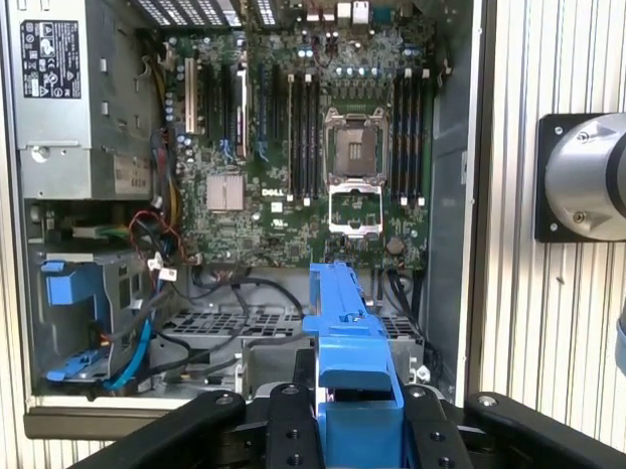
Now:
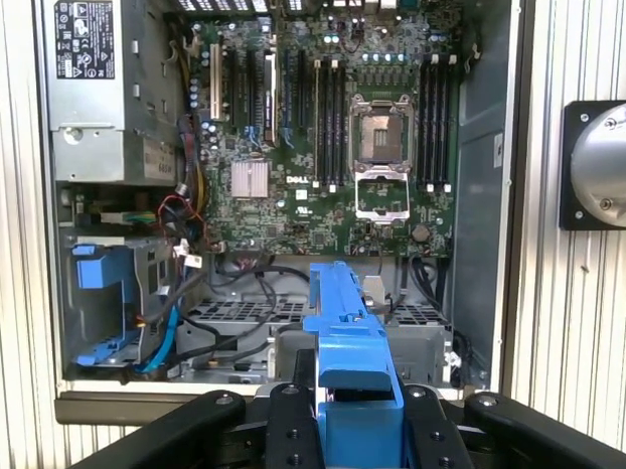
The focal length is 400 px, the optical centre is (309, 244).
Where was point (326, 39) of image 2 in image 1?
[300, 53]
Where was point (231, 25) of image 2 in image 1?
[206, 39]
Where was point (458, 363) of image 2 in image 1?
[427, 378]
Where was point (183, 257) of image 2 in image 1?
[157, 270]
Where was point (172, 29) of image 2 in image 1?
[145, 44]
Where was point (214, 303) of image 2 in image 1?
[191, 314]
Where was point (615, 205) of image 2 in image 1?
[588, 218]
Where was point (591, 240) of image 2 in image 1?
[566, 251]
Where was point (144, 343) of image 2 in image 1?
[115, 357]
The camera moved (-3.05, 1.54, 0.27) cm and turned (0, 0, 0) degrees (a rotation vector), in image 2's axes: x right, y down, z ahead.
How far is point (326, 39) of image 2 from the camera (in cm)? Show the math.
In image 1: (300, 53)
Lens distortion: small
With the camera's turn undone = (300, 53) rotated by (0, 0, 0) degrees = (300, 53)
Parallax in x = 300 - 326 = -26 px
Pixels from centre = 300 - 309 = -9 px
Depth = (focal length × move right - pixels from centre × move ahead) / parallax = (400 × (-3.05) - (-9) × 0.27) / (-26) = (-1220 - (-2.43)) / (-26) = -1217.57 / (-26) = 46.8 cm
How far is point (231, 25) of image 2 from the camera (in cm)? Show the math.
In image 1: (206, 39)
Lens distortion: small
With the camera's turn undone = (206, 39) rotated by (0, 0, 0) degrees = (206, 39)
Parallax in x = 206 - 231 = -25 px
Pixels from centre = 206 - 309 = -103 px
Depth = (focal length × move right - pixels from centre × move ahead) / parallax = (400 × (-3.05) - (-103) × 0.27) / (-25) = (-1220 - (-27.81)) / (-25) = -1192.19 / (-25) = 47.7 cm
